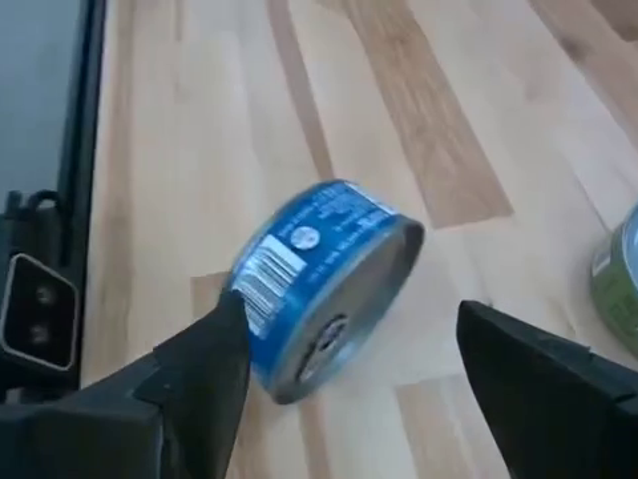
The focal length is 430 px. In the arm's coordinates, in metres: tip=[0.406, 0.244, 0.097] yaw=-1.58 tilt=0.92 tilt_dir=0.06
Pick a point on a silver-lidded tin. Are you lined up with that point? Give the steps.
Silver-lidded tin: pixel (322, 266)
Going straight down, the gripper lands at: (362, 397)
Offset right in the picture: about -0.010 m
Offset up in the picture: about 0.020 m
Picture right, in the arm's axes = (cos(yaw), sin(yaw)) = (cos(-1.58), sin(-1.58)) = (-0.009, -1.000)
Picture up, in the arm's axes = (-sin(yaw), cos(yaw)) = (1.000, -0.009)
Move = offset right * picture right + offset up * picture up = -0.010 * (-0.009, -1.000) + 0.020 * (1.000, -0.009) = (0.020, 0.010) m
Goal = tip + move = (0.406, 0.244) + (0.020, 0.010) = (0.426, 0.254) m
Length of the move = sqrt(0.020^2 + 0.010^2) = 0.022 m
Lined up (within 0.02 m)? 0.022 >= 0.02, so no
